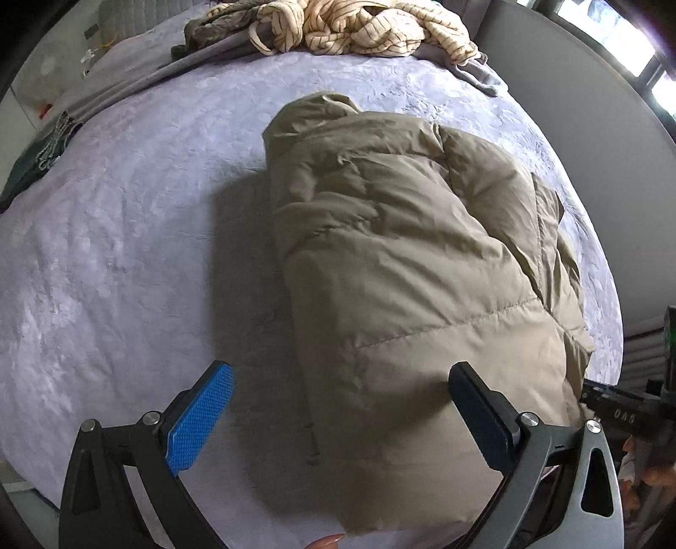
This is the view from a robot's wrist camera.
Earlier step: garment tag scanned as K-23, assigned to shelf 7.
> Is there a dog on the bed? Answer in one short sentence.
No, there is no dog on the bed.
> Check: the beige puffer jacket at (405, 270) nearer than 32 centimetres to camera? (yes/no)
Yes.
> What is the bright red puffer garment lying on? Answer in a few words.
It's beige, on a bed.
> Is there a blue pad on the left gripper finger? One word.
Yes
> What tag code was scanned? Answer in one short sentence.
The scanned tag code was K-23.
